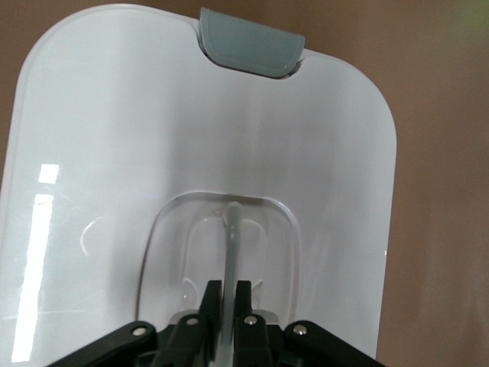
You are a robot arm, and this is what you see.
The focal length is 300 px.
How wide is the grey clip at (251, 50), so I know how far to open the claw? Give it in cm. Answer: ~3.2 cm
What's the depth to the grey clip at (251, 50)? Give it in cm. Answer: ~19.6 cm
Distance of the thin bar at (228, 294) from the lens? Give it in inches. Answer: ~5.8 in
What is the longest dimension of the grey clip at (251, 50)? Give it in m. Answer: ~0.069 m
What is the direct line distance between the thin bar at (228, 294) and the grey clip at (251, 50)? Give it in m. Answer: ~0.153 m
